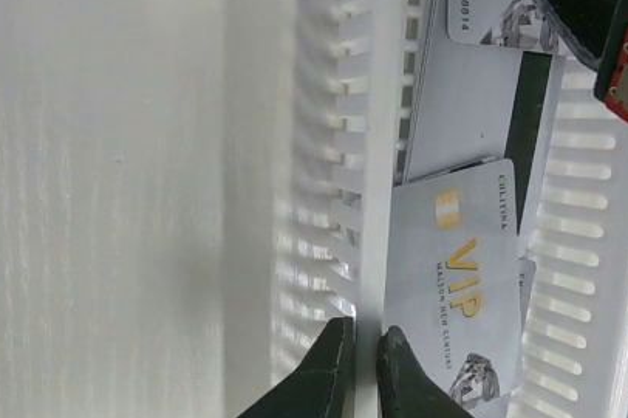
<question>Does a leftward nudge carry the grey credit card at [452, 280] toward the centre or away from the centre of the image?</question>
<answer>toward the centre</answer>
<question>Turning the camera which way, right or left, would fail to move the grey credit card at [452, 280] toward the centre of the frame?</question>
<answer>left</answer>
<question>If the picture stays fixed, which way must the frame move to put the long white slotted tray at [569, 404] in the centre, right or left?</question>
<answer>right</answer>
